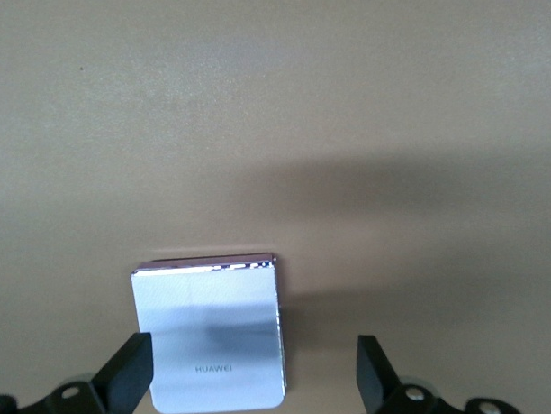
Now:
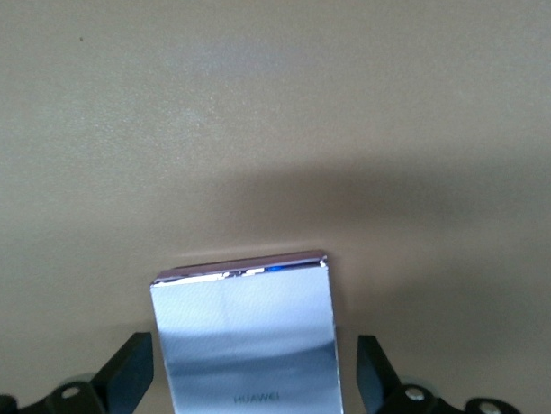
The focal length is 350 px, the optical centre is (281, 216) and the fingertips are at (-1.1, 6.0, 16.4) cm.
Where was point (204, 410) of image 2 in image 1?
[171, 376]
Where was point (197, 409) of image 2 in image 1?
[166, 374]
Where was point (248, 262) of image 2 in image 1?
[212, 260]
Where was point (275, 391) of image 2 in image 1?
[228, 362]
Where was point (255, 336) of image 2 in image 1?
[214, 320]
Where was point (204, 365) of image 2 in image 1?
[172, 341]
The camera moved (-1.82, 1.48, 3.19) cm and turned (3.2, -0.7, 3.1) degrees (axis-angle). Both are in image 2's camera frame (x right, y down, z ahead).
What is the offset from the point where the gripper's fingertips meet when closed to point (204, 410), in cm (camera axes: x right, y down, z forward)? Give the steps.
In image 1: (171, 376)
Lens distortion: small
Without the rotation = (171, 376) rotated by (-3.2, 0.7, -3.1) degrees = (182, 405)
Parallax in x = 182 − 204 = -22 px
Pixels from centre = 182 − 281 = -99 px
Depth = (focal length × move right − pixels from centre × move ahead) / parallax = (350 × (-1.82) − (-99) × 3.19) / (-22) = (-637 − (-315.81)) / (-22) = -321.19 / (-22) = 14.6 cm
Right of the camera = (x − centre x) × depth / focal length = (204 − 281) × 14.6 / 350 = -3.2 cm
Down from the camera = (y − centre y) × depth / focal length = (410 − 216) × 14.6 / 350 = 8.1 cm
Offset = (right, down, depth) − fingertips = (-3.2, 8.1, 14.6) − (-1.1, 6.0, 16.4) = (-2.1, 2.1, -1.8) cm
Between the fingers? no
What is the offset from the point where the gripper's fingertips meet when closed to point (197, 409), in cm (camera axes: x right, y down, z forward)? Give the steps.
In image 1: (166, 374)
Lens distortion: small
Without the rotation = (166, 374) rotated by (-3.2, 0.7, -3.1) degrees = (177, 404)
Parallax in x = 177 − 197 = -20 px
Pixels from centre = 177 − 281 = -104 px
Depth = (focal length × move right − pixels from centre × move ahead) / parallax = (350 × (-1.82) − (-104) × 3.19) / (-20) = (-637 − (-331.76)) / (-20) = -305.24 / (-20) = 15.3 cm
Right of the camera = (x − centre x) × depth / focal length = (197 − 281) × 15.3 / 350 = -3.7 cm
Down from the camera = (y − centre y) × depth / focal length = (409 − 216) × 15.3 / 350 = 8.4 cm
Offset = (right, down, depth) − fingertips = (-3.7, 8.4, 15.3) − (-1.1, 6.0, 16.4) = (-2.6, 2.4, -1.1) cm
Between the fingers? no
